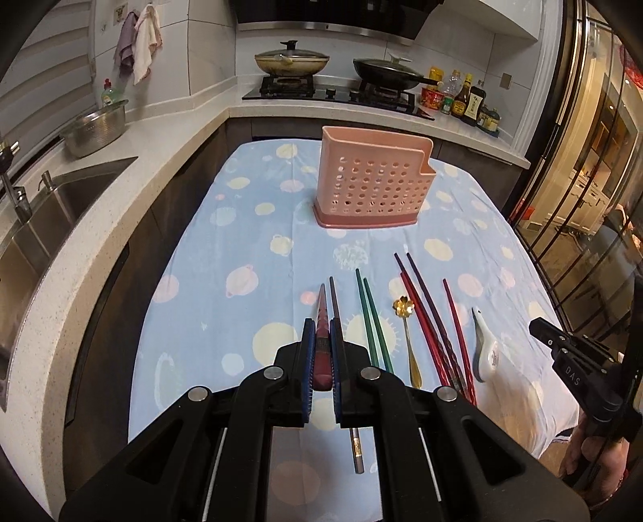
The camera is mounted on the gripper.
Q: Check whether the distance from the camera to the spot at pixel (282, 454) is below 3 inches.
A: No
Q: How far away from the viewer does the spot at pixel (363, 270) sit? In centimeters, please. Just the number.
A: 33.8
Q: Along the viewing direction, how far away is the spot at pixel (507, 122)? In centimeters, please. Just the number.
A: 87.8
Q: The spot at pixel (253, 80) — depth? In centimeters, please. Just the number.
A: 103.7
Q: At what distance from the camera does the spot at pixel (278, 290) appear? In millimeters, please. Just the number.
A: 301
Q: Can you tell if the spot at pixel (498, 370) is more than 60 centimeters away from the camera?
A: No
